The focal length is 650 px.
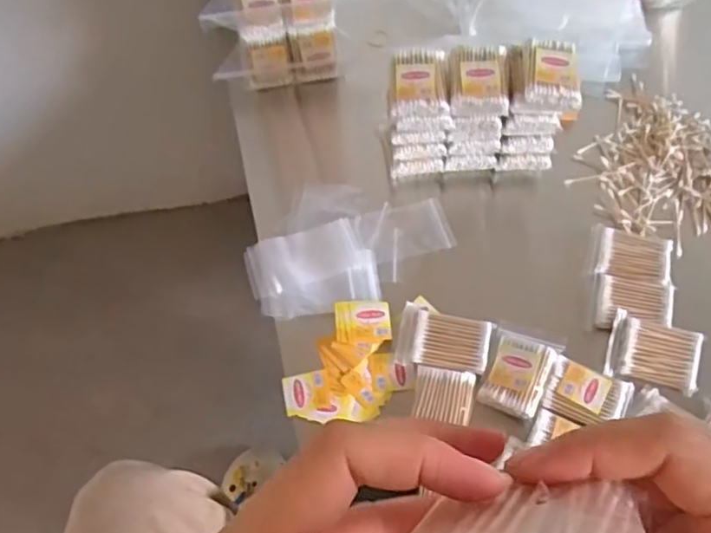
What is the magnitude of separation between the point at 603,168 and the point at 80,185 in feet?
2.967

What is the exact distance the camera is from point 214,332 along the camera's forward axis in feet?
3.964

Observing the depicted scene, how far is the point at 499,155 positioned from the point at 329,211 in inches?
7.66

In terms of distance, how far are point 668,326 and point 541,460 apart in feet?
1.607

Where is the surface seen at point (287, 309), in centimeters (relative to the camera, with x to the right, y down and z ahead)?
(-6.7, 4.4, 65.5)

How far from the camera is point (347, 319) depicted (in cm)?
63.3

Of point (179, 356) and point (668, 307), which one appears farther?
point (179, 356)

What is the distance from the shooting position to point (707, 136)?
0.738 meters

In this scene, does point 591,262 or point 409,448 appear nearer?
point 409,448

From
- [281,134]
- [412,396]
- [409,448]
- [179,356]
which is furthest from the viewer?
[179,356]

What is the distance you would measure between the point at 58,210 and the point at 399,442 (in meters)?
1.196

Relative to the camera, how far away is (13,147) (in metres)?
1.129

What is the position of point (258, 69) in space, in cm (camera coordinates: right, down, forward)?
(-11.1, -22.9, 78.3)

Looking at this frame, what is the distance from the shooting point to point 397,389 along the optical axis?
60.9 centimetres

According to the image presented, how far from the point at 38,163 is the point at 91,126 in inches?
4.55

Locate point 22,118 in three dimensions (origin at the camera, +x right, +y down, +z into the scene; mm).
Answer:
(-526, -234, 1093)

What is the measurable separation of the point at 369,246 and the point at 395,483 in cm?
52.2

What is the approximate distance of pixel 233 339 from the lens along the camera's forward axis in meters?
1.202

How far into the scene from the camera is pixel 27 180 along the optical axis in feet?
3.853

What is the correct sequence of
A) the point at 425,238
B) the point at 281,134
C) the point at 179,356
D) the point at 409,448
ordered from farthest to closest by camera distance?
1. the point at 179,356
2. the point at 281,134
3. the point at 425,238
4. the point at 409,448

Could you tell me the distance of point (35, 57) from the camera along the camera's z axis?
1021mm

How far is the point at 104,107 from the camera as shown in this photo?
111.7 cm

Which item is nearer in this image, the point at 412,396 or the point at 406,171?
the point at 412,396
